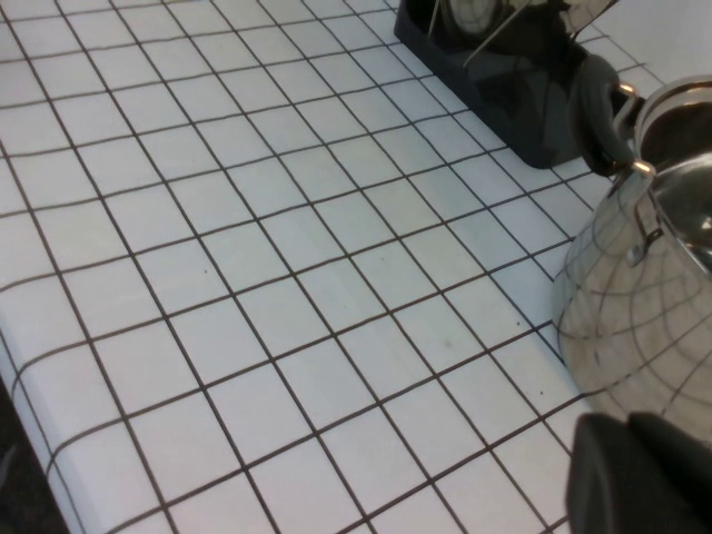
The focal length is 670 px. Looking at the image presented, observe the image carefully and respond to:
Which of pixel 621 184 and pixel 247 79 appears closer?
pixel 621 184

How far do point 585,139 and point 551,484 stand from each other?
17.8 cm

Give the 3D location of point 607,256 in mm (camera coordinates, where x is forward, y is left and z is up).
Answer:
(348, -130, 13)

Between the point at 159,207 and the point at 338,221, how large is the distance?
11.1 cm

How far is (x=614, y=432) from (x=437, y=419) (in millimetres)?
261

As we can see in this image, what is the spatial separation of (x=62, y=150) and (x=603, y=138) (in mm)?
314

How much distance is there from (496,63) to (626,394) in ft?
0.995

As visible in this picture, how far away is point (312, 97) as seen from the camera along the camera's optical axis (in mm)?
507

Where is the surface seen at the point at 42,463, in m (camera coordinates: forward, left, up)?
(0.309, 0.141, -0.083)

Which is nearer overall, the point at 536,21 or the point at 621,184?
the point at 621,184

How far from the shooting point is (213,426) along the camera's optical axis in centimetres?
33.2

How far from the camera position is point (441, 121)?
1.721 feet

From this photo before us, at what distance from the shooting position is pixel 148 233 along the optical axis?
39.5 cm

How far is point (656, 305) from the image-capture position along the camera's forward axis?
0.320m

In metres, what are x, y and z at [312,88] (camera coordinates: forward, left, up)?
(0.513, 0.032, 0.147)

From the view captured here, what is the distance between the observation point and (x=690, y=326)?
12.07 inches

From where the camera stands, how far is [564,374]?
0.400 metres

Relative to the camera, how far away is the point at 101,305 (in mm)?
359

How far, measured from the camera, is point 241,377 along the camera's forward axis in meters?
0.351

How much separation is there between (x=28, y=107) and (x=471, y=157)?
0.999ft
